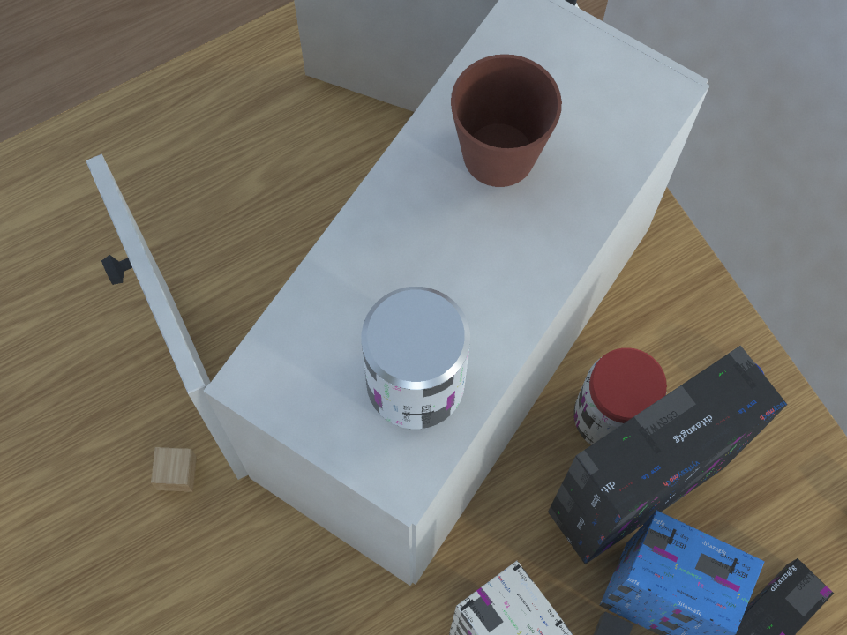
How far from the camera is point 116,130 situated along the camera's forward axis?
4.450 ft

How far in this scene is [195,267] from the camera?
1.30 meters

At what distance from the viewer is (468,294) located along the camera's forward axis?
0.98 meters

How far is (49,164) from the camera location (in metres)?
1.34

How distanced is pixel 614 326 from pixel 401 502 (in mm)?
435

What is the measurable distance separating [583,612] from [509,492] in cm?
13.2

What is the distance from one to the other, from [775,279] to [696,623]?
864mm

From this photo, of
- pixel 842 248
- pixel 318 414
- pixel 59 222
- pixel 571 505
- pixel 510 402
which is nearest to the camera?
pixel 318 414

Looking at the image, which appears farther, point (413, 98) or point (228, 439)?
point (413, 98)

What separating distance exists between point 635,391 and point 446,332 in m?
0.34

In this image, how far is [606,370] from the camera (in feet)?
3.77

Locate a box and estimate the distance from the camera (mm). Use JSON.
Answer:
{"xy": [663, 453], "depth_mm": 1006}

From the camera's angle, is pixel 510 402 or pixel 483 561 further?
pixel 483 561

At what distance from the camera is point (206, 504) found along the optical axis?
47.93 inches

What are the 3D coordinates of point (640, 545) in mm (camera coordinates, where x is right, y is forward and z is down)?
(181, 1057, 191)

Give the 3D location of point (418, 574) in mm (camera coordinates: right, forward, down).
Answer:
(-4, 1163, 237)

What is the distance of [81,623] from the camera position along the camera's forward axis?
117.8 cm

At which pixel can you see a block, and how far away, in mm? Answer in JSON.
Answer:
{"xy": [174, 469], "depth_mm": 1194}

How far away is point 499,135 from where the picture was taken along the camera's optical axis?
102.3 cm
